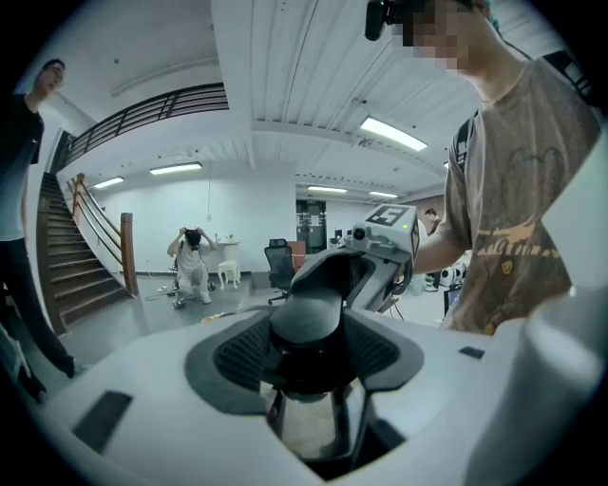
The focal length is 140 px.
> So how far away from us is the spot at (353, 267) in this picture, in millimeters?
195 millimeters
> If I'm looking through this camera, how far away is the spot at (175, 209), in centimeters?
249.6 centimeters
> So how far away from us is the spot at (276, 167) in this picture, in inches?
121.7 inches
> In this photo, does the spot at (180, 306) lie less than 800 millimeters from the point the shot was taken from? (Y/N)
N
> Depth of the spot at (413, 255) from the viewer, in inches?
6.6 inches
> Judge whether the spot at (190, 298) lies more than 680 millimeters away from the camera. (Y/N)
Y
